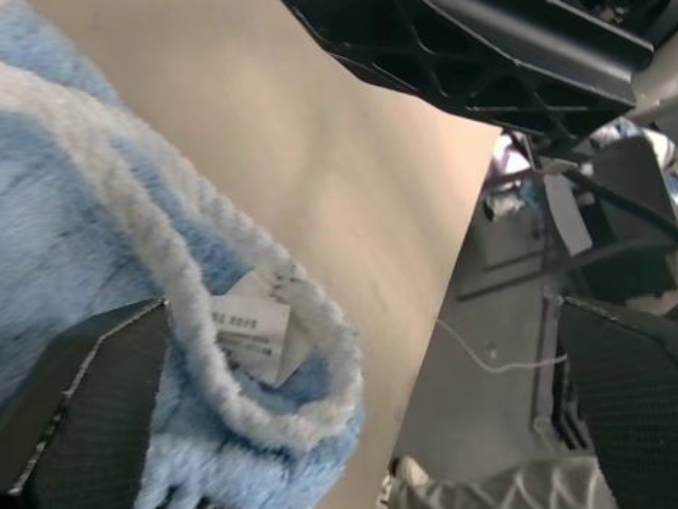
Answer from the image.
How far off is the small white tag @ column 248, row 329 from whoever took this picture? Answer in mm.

about 121 mm

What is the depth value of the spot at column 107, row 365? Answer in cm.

about 7.3 cm

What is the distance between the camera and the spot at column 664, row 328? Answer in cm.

about 7.9 cm

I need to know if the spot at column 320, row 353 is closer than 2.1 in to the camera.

nope

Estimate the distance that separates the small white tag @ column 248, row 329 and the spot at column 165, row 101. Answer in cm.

about 7.7 cm

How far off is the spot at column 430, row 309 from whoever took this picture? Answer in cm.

about 27.6 cm

